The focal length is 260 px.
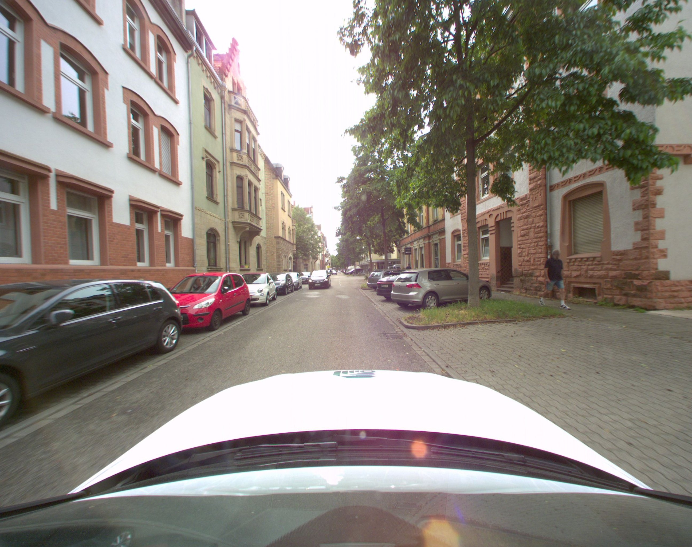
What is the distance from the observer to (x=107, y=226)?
7.53 m

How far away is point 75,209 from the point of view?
6893mm

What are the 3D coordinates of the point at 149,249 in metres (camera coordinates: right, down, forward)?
(-7.31, -0.80, 9.39)

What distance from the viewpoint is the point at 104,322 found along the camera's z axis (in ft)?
12.0

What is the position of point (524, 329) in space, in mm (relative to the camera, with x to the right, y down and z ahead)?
(3864, 1256, 5766)

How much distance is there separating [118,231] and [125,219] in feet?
1.73

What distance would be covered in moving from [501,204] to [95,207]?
15660mm

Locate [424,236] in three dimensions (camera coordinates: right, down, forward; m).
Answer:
(6.94, -3.30, 24.43)

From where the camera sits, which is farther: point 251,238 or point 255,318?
point 251,238

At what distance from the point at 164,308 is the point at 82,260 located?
4.38 metres

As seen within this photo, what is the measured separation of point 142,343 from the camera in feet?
14.0

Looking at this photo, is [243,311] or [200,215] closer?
[243,311]

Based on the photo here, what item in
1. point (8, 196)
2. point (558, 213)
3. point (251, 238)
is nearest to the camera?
point (8, 196)

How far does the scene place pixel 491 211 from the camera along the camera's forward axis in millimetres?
13560

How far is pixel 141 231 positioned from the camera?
9378mm

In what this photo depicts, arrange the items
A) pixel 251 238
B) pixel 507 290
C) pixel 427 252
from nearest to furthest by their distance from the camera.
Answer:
pixel 507 290
pixel 251 238
pixel 427 252

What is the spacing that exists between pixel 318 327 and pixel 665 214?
32.2 ft

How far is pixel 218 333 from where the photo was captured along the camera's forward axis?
6409 mm

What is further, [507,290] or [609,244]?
[507,290]

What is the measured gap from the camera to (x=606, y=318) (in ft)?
20.8

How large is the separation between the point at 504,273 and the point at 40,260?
55.2ft

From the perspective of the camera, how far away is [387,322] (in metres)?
7.46

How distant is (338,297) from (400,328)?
7.88 meters
